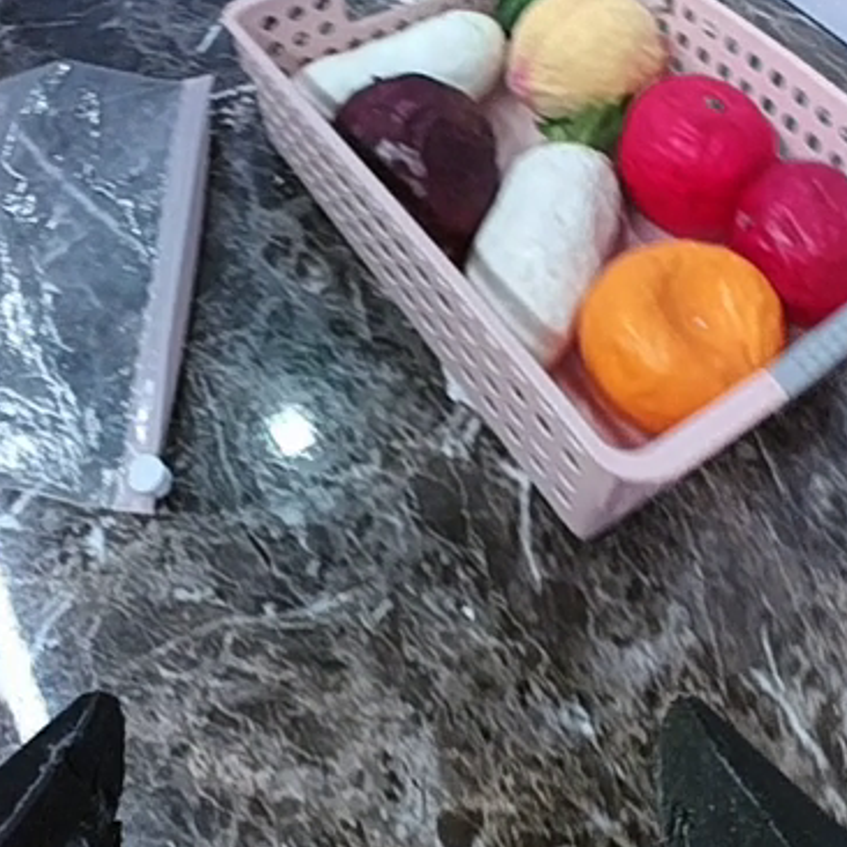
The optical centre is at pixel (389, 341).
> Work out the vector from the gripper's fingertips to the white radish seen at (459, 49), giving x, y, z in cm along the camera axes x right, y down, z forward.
[3.5, -19.8, 28.4]
